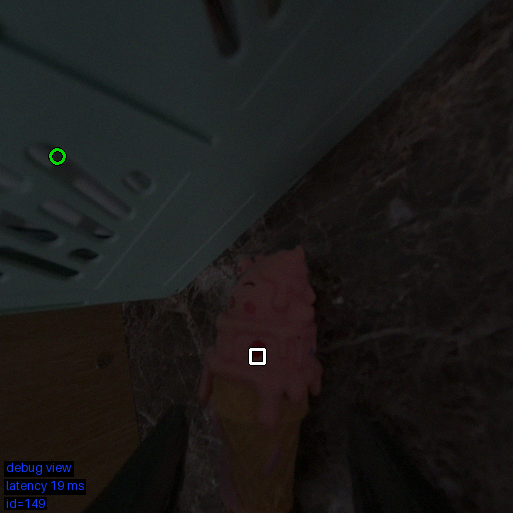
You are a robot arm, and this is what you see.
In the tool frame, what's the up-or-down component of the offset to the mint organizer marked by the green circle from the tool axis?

3.1 inches up.

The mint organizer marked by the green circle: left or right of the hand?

Left.

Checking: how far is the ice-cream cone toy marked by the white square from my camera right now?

3.2 inches.

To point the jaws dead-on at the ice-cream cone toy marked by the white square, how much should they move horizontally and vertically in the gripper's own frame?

0.1 inches left / 1.1 inches up.

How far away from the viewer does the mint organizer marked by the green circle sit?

2.3 inches.

